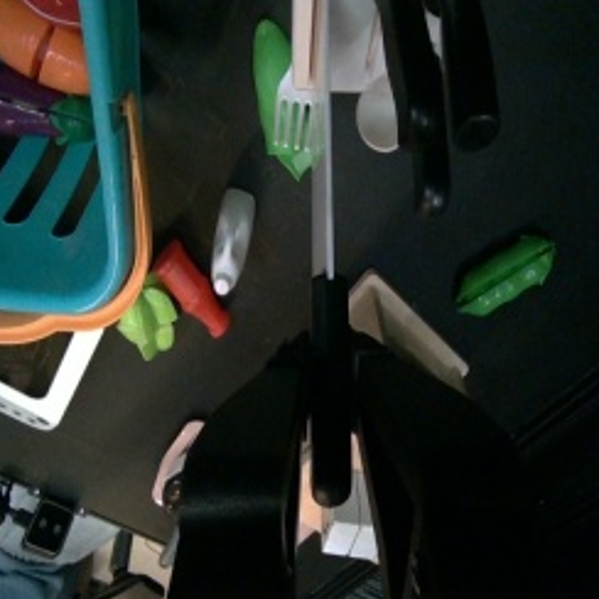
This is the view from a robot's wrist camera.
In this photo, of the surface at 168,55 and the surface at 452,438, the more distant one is the surface at 168,55.
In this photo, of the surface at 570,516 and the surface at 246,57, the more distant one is the surface at 570,516.
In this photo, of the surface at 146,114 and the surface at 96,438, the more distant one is the surface at 96,438.
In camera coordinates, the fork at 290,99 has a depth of 26.9 centimetres.
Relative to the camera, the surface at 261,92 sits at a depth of 27.1 centimetres.
